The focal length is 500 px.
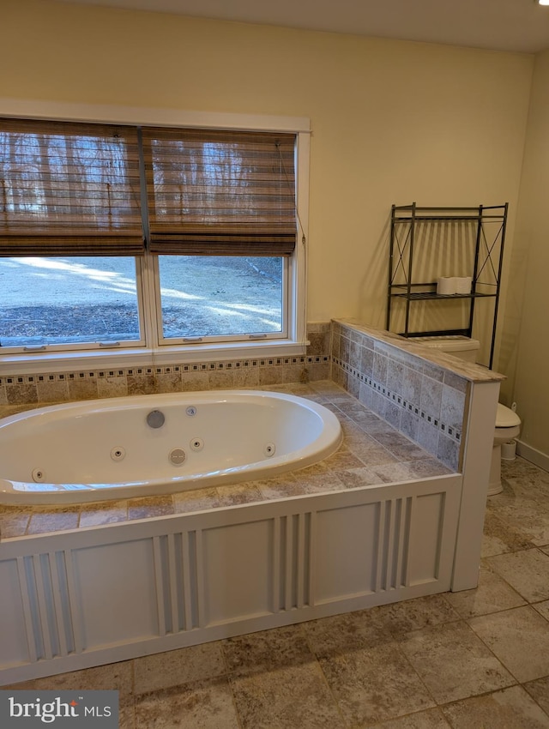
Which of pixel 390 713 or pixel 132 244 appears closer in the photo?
pixel 390 713

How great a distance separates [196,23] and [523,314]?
2.60 meters

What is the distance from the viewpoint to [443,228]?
10.5ft

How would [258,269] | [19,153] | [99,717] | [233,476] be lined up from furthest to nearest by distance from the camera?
[258,269] → [19,153] → [233,476] → [99,717]

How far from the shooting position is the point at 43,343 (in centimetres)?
279

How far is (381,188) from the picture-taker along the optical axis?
9.86 feet

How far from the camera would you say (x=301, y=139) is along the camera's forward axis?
9.20 ft

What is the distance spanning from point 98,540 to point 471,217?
282 centimetres

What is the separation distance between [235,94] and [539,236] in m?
2.03

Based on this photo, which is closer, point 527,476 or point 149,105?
point 149,105

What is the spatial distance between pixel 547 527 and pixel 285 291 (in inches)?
76.4

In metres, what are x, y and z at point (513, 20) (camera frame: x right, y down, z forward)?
(1.22, -1.76, 2.56)

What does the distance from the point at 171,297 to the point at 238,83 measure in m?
1.20

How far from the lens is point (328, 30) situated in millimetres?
2684

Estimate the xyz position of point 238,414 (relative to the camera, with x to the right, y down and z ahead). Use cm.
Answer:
(-21, 29, 285)

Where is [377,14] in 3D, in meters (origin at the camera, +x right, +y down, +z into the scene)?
(0.51, -1.74, 2.49)

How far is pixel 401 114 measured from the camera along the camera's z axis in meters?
2.93

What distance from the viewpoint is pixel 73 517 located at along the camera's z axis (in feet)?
5.71

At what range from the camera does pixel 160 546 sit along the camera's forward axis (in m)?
1.77

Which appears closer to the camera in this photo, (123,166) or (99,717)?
(99,717)

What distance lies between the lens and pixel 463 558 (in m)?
2.13

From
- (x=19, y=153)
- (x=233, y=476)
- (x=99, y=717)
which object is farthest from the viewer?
(x=19, y=153)

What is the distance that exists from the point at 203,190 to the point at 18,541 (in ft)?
6.40
